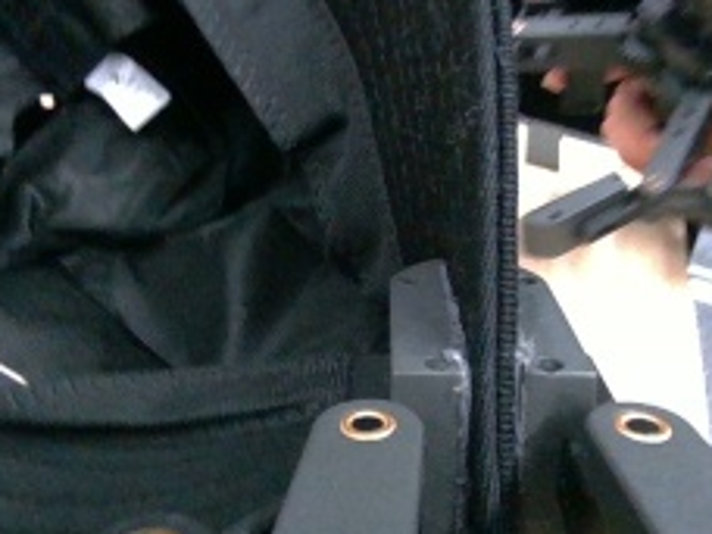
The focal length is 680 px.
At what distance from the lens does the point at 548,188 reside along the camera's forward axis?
377mm

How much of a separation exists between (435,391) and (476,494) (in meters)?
0.01

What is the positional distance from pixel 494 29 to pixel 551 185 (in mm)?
305

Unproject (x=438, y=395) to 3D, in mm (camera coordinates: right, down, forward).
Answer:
(10, 15, 80)

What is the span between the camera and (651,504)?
5.8 cm

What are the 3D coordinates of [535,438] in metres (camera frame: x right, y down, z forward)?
(0.022, 0.021, 0.081)

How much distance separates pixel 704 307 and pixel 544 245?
4.142ft

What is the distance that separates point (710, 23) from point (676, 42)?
16 mm

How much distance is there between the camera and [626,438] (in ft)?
0.22

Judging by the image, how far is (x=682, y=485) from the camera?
0.06 meters

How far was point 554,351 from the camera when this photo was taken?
3.28 inches

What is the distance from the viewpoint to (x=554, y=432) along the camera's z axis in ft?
0.26

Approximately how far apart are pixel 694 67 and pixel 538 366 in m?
0.22

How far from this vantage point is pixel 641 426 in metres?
0.07

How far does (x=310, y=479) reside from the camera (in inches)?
2.53

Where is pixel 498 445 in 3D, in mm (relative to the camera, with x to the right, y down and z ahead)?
(17, 22, 81)

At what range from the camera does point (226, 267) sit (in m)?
0.27
